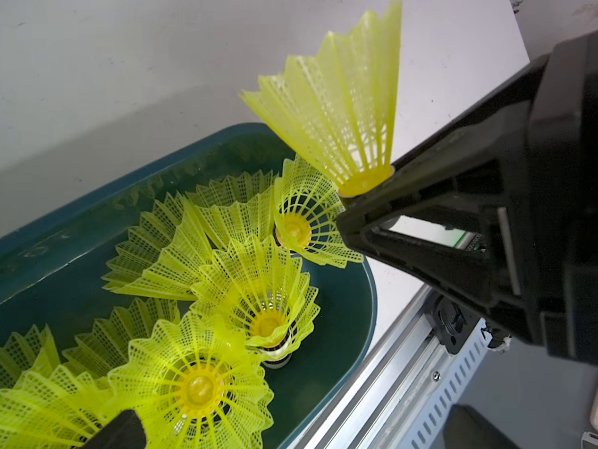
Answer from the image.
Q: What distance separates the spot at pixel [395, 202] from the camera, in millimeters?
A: 125 mm
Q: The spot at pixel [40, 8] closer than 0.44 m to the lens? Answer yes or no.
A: yes
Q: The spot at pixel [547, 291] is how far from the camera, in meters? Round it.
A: 0.09 m
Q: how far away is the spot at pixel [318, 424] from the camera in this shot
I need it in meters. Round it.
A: 0.27 m
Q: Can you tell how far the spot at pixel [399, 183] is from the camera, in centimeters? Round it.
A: 12 cm
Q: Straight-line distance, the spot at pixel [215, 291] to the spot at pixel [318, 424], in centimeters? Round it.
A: 16 cm
